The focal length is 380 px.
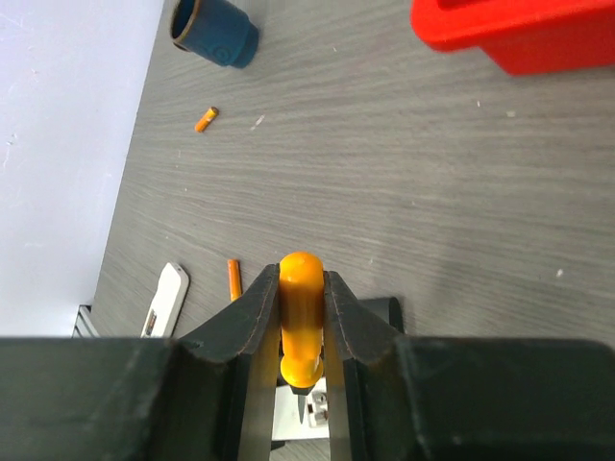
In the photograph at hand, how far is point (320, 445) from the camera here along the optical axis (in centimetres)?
26.6

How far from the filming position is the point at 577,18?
126 mm

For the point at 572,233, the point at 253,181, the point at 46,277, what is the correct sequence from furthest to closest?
1. the point at 46,277
2. the point at 253,181
3. the point at 572,233

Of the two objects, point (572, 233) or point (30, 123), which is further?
point (30, 123)

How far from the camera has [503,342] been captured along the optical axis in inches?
1.31

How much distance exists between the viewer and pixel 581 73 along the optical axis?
0.612 ft

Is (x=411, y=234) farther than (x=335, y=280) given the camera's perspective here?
Yes

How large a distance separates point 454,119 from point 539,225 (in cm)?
8.4

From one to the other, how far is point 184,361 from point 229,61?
436 millimetres

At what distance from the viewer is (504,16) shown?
0.140 m

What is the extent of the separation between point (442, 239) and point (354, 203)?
0.077 meters

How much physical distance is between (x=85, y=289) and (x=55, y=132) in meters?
0.312

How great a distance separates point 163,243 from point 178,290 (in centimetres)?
11.0

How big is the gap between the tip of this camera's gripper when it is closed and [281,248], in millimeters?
185

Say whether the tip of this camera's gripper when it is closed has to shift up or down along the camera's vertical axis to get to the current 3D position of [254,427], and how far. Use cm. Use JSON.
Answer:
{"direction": "down", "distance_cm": 1.6}

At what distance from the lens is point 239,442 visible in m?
0.064

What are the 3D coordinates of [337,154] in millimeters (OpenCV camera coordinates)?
(23, -61, 302)

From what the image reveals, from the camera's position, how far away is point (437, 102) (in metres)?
0.243

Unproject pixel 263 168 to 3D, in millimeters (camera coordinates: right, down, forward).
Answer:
(-45, -61, 373)

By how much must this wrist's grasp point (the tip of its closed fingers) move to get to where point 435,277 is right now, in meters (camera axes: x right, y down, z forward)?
(0.079, 0.010, 0.075)

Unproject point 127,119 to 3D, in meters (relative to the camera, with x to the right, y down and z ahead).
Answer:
(-0.364, -0.222, 0.748)

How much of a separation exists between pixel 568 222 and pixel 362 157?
0.465ft

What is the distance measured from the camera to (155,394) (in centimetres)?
3.2

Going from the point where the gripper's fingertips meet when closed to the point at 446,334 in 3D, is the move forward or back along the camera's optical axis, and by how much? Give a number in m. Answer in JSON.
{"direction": "forward", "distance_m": 0.065}

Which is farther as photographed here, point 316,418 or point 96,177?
point 96,177

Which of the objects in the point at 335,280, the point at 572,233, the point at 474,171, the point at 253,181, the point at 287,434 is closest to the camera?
the point at 335,280

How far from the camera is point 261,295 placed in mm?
109
